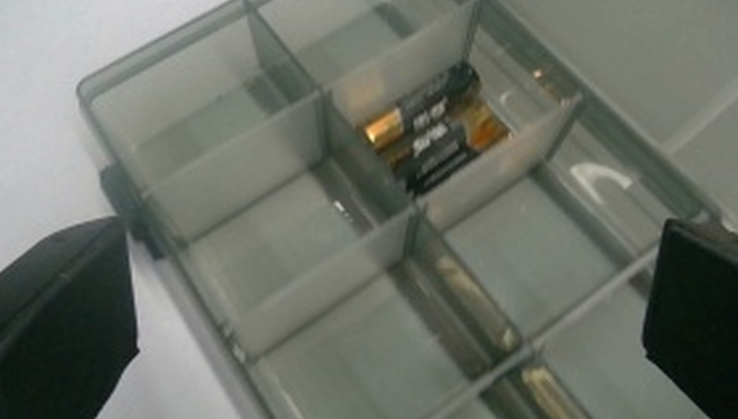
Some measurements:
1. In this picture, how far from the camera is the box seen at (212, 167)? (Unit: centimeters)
The camera is separated from the box seen at (212, 167) by 17.2 cm.
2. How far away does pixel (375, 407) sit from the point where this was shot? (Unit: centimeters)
Relative to the camera, pixel (375, 407) sits at a depth of 17.9 cm.
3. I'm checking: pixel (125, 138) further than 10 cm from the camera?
yep
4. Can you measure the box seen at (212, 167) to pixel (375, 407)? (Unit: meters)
Straight-line distance, the box seen at (212, 167) to pixel (375, 407): 0.090 m.
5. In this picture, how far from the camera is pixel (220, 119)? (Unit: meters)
The z-distance from the camera to pixel (220, 119) is 0.220 m.
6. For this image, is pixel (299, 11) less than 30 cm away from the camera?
yep
